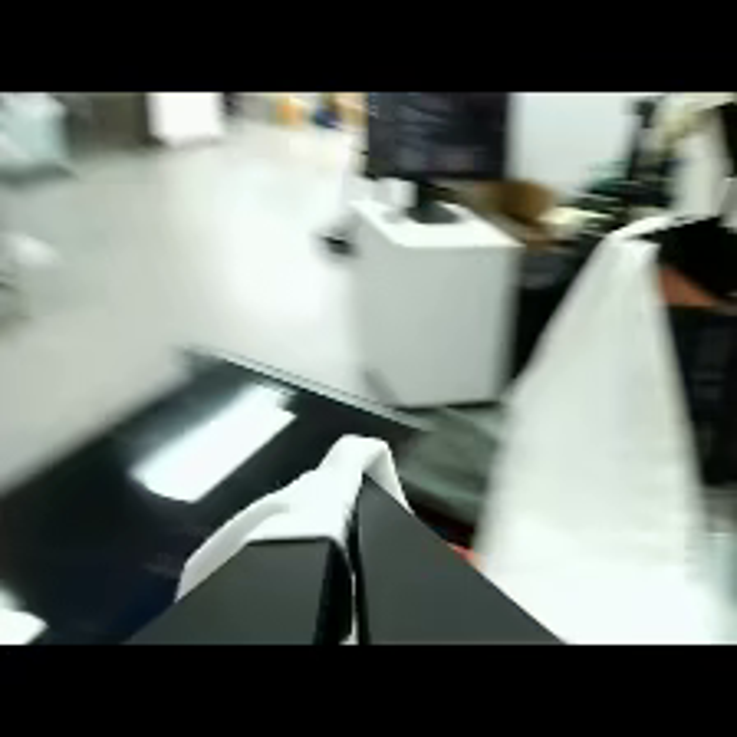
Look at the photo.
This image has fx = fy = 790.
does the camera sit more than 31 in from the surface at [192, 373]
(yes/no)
yes

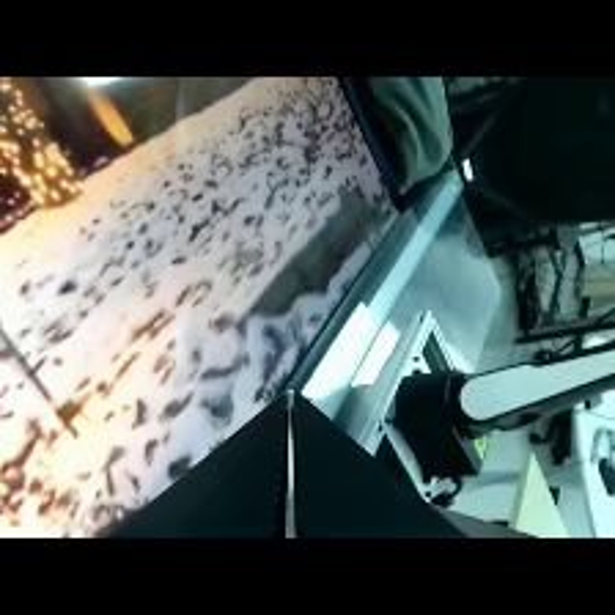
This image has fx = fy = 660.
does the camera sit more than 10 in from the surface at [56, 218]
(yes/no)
yes

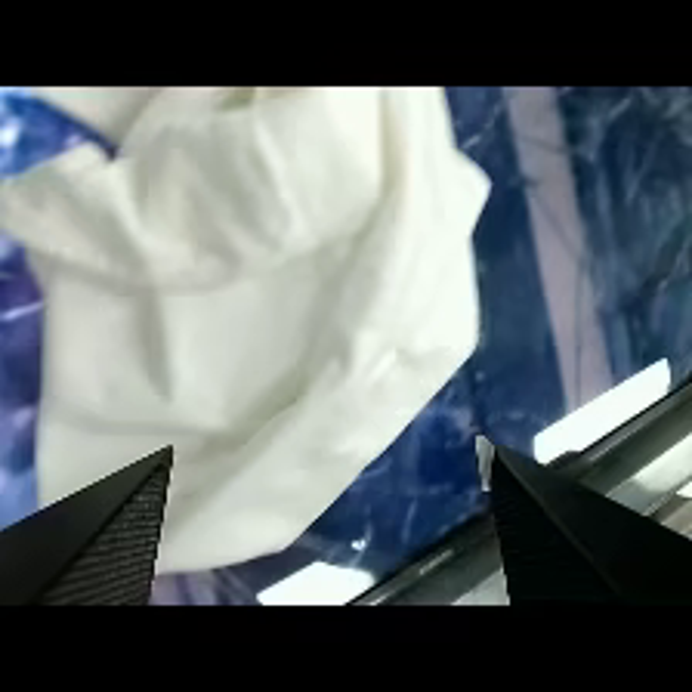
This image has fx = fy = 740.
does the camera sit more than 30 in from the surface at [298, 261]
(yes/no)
no

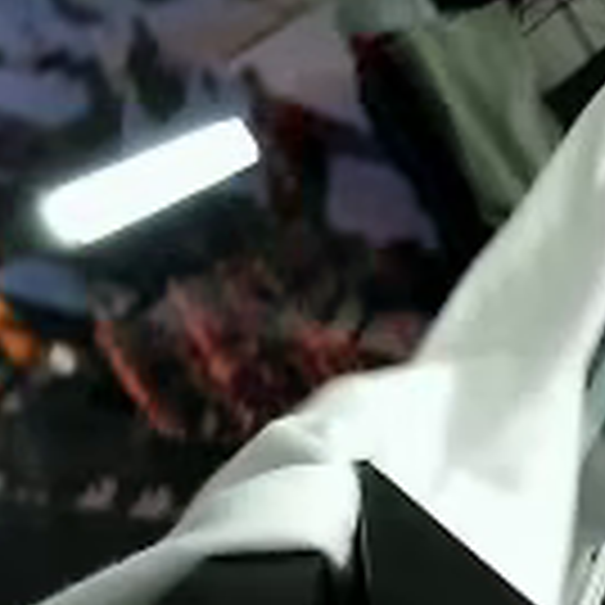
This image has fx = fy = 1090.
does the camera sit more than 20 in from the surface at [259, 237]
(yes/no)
yes

